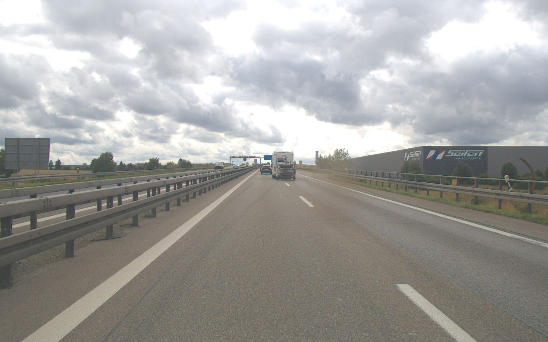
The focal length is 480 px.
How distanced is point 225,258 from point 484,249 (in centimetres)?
489

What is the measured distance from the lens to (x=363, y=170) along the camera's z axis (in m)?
42.6

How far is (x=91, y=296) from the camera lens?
5621 mm

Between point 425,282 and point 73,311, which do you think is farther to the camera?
point 425,282

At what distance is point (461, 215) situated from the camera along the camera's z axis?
15499 millimetres

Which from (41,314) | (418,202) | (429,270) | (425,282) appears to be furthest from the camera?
(418,202)

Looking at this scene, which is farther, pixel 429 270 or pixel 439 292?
pixel 429 270

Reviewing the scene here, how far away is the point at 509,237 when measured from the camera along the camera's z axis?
10471 mm

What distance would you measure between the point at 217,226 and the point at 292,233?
2081mm

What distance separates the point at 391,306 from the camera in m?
5.31

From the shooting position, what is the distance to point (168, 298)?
555cm

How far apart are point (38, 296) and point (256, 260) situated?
10.7 ft

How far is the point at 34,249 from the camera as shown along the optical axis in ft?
19.4

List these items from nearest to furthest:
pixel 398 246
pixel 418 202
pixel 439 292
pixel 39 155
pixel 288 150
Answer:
pixel 439 292
pixel 398 246
pixel 418 202
pixel 39 155
pixel 288 150

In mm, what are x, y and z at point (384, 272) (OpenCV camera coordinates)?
(1605, 1401, 6937)

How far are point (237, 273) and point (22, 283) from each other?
9.15 ft

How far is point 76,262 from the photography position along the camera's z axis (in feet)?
24.9

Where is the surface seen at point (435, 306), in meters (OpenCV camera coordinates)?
(1.79, 1.43, 5.30)

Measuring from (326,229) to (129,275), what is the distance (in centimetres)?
583

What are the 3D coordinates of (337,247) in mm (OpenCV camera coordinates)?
(1189, 1369, 8960)

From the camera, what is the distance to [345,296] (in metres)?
5.65

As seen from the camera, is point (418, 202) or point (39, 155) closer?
point (418, 202)

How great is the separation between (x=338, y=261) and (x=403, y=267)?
1.00 metres
